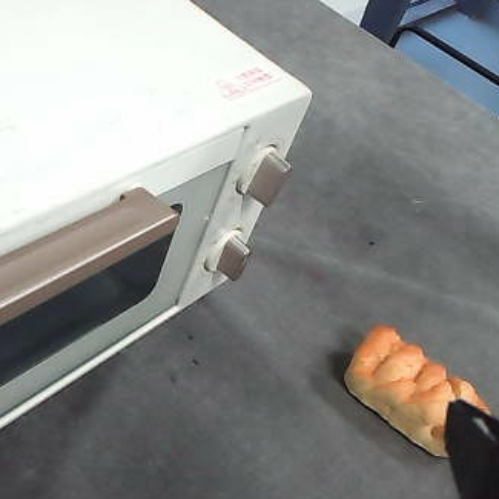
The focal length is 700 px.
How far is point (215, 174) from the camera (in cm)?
40.2
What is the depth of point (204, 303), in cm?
56.0
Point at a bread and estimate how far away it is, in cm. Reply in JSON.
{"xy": [390, 378], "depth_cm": 50.5}
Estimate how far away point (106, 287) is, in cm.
39.8
